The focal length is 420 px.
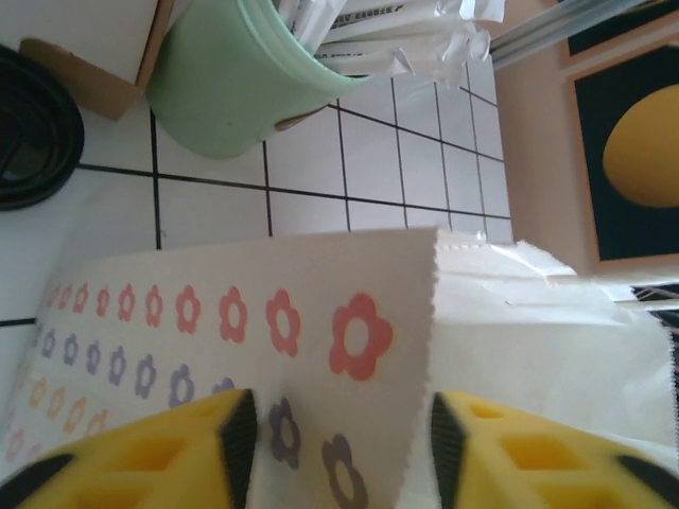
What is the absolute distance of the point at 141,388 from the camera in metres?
0.144

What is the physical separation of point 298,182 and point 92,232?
0.188 meters

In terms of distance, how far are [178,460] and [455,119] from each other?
0.645 m

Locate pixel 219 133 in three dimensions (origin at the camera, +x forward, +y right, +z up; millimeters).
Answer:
(305, -86, 90)

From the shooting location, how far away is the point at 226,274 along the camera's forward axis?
4.93 inches

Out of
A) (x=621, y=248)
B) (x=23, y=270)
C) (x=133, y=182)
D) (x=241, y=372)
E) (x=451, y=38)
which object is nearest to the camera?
(x=241, y=372)

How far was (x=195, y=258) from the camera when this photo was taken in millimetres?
140

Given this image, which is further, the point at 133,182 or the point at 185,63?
the point at 133,182

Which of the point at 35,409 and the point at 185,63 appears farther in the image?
the point at 185,63

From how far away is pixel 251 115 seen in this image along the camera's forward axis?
277mm

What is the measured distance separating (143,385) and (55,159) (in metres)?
0.176

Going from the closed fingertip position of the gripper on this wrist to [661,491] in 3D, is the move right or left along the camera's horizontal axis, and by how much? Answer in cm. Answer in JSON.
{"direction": "right", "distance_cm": 4.2}

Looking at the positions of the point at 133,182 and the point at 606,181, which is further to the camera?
the point at 606,181

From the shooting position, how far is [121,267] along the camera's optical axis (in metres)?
0.185

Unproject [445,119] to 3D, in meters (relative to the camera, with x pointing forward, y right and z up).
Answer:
(0.607, 0.156, 0.200)

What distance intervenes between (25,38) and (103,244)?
0.407 ft

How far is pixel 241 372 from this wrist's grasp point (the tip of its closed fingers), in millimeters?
32

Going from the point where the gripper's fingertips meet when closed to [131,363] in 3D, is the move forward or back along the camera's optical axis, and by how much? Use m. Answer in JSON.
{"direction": "forward", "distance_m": 0.060}

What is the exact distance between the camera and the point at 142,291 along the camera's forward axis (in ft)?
0.536

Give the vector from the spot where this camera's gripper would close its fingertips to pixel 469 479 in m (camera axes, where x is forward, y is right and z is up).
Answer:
(-0.023, 0.021, -0.004)

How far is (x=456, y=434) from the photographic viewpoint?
77 millimetres

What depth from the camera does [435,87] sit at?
0.598 metres

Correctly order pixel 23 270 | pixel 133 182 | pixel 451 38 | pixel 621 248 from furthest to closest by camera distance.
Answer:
pixel 621 248 → pixel 133 182 → pixel 23 270 → pixel 451 38

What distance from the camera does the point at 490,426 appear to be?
0.238 ft

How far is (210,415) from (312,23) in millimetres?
184

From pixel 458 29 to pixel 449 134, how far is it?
1.392 feet

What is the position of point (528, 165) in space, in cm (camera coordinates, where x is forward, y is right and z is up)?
(75.1, 34.5, 16.4)
